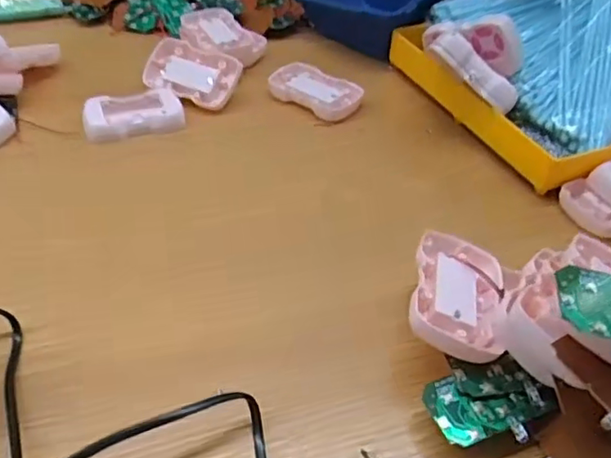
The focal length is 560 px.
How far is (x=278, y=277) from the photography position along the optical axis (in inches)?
15.31

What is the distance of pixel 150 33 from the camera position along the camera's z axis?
24.48 inches

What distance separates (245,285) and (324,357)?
0.248 ft

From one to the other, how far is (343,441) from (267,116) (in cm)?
31.7

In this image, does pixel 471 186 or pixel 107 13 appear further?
pixel 107 13

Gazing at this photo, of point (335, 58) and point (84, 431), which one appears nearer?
point (84, 431)

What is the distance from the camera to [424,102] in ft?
1.81

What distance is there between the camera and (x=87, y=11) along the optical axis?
0.63 meters

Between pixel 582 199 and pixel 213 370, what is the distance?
12.26 inches

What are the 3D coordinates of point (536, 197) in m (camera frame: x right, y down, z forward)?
(0.186, -0.025, 0.463)

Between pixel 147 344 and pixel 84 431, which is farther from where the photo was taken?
pixel 147 344

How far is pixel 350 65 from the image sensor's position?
60.1 cm

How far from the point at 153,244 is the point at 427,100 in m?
0.31

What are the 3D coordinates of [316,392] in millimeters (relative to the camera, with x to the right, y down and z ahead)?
(7, 96, 330)

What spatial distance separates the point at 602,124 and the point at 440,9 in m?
0.21

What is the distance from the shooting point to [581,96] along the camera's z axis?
19.22 inches

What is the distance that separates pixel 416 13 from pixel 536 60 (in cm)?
13.7

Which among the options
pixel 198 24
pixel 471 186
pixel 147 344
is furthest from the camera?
pixel 198 24

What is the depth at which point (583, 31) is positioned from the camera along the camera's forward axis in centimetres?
51.3

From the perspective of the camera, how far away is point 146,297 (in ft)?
1.23

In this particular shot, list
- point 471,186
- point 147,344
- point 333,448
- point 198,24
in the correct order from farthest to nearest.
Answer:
point 198,24
point 471,186
point 147,344
point 333,448

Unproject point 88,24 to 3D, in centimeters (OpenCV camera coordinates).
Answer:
(-24.4, -22.9, 62.0)

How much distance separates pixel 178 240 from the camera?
1.352 ft
